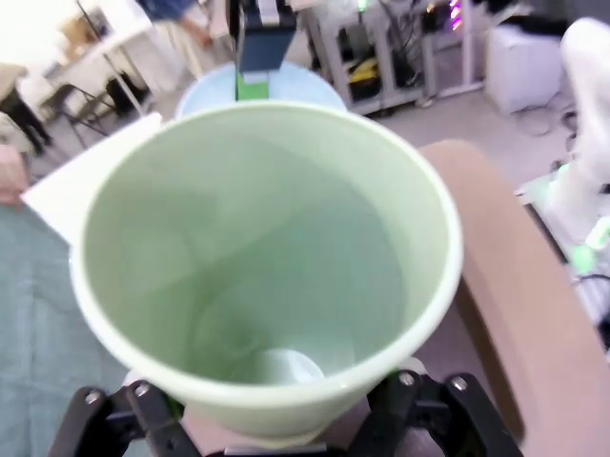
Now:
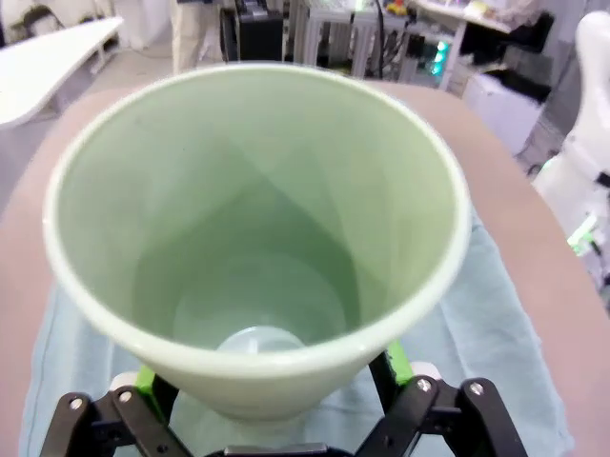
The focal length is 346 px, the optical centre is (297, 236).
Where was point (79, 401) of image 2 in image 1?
on the gripper
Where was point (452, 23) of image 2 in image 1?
out of view
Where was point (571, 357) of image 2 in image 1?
[552, 378]
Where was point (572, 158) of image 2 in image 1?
[577, 174]
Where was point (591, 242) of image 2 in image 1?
out of view
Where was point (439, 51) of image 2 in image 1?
[453, 7]
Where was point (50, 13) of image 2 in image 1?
[75, 88]
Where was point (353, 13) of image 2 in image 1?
[359, 13]
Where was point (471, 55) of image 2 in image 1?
[485, 3]
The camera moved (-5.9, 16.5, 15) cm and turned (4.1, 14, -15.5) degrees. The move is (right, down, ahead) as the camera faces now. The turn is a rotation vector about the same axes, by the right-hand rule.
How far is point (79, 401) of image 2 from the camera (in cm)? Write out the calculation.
Same point in image 1: it moves with the camera, so can't triangulate
Depth ≈ 7.9 cm
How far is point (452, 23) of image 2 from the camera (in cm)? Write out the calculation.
Same point in image 1: out of view, so can't triangulate
Depth ≈ 161.0 cm
